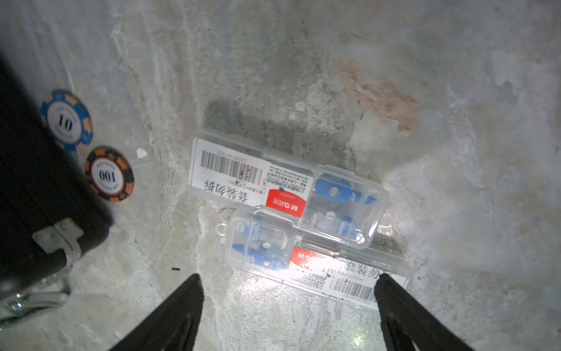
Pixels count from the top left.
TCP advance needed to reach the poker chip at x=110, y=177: 7.3cm.
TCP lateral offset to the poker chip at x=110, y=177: 13.8cm to the left.
